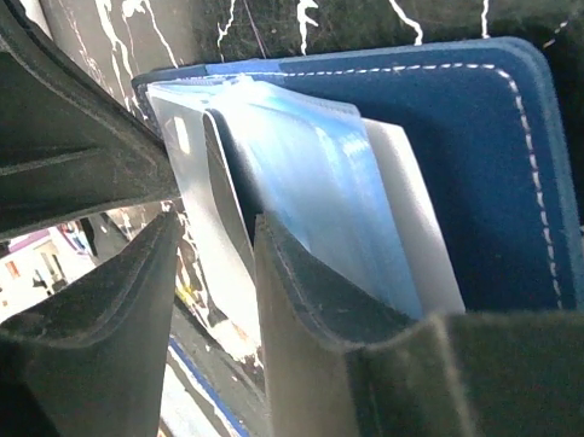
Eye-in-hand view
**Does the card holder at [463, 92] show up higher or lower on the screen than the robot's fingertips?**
higher

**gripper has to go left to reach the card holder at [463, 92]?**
no

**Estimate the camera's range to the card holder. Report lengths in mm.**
83

